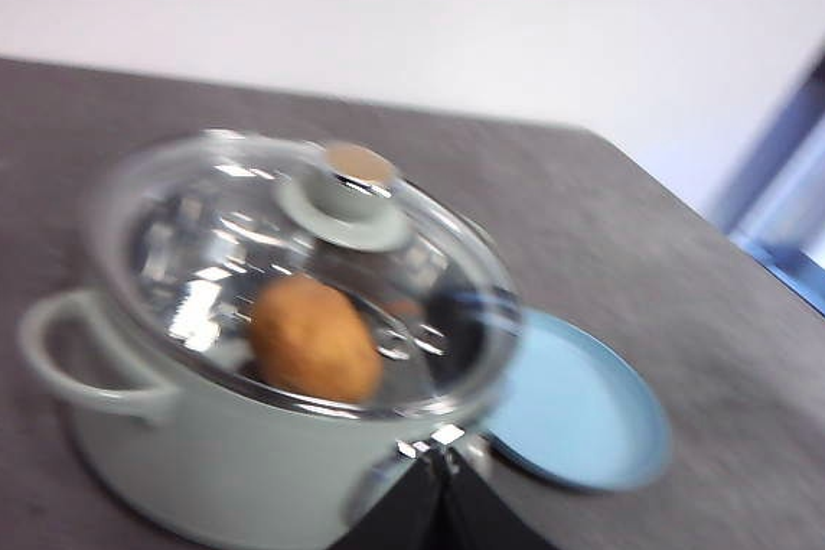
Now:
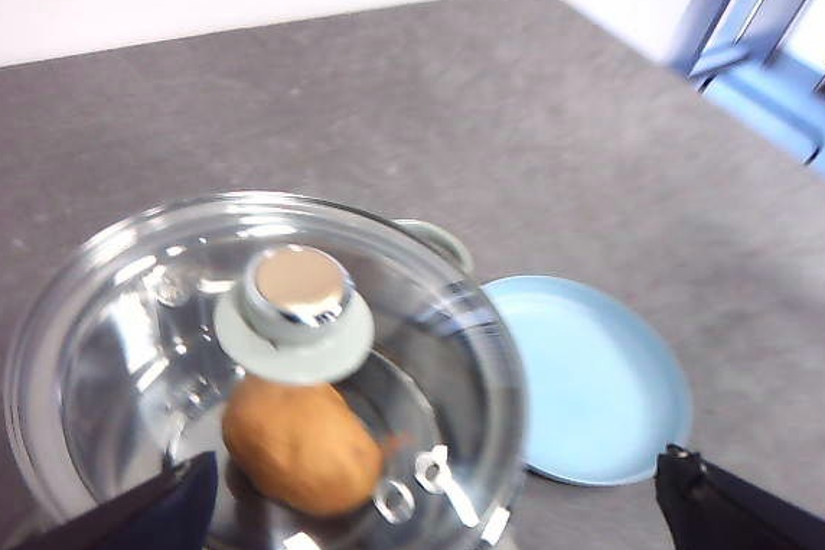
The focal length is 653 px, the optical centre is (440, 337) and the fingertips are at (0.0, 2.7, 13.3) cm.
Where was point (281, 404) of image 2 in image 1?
[308, 301]
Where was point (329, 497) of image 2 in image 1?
[327, 380]
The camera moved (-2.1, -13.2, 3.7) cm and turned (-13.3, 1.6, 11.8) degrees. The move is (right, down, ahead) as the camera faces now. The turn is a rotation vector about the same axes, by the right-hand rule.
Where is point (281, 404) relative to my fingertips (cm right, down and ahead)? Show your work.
Same point in image 1: (308, 301)
Lens distortion: small
Without the rotation = (308, 301) rotated by (13.3, -1.6, -11.8) degrees = (263, 176)
Disparity in y = 176 − 404 = -228 px
Pixels from centre = 176 − 337 = -161 px
Depth = (focal length × move down − pixels from centre × move ahead) ÷ disparity = (653 × (-13.2) − (-161) × 3.7) ÷ (-228) = (-8619.6 − (-595.7)) ÷ (-228) = -8023.9 ÷ (-228) = 35.2 cm
Right of the camera = (x − centre x) × depth ÷ focal length = (281 − 440) × 35.2 ÷ 653 = -8.6 cm
Down from the camera = (y − centre y) × depth ÷ focal length = (404 − 337) × 35.2 ÷ 653 = 3.6 cm
Offset = (right, down, depth) − fingertips = (-8.6, 3.6, 35.2) − (0.0, 2.7, 13.3) = (-8.6, 0.9, 21.9) cm
Between the fingers? no
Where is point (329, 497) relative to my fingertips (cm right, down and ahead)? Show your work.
Same point in image 1: (327, 380)
Lens distortion: small
Without the rotation = (327, 380) rotated by (13.3, -1.6, -11.8) degrees = (303, 253)
Disparity in y = 253 − 497 = -244 px
Pixels from centre = 253 − 337 = -84 px
Depth = (focal length × move down − pixels from centre × move ahead) ÷ disparity = (653 × (-13.2) − (-84) × 3.7) ÷ (-244) = (-8619.6 − (-310.8)) ÷ (-244) = -8308.8 ÷ (-244) = 34.1 cm
Right of the camera = (x − centre x) × depth ÷ focal length = (329 − 440) × 34.1 ÷ 653 = -5.8 cm
Down from the camera = (y − centre y) × depth ÷ focal length = (497 − 337) × 34.1 ÷ 653 = 8.4 cm
Offset = (right, down, depth) − fingertips = (-5.8, 8.4, 34.1) − (0.0, 2.7, 13.3) = (-5.8, 5.7, 20.8) cm
Between the fingers? no
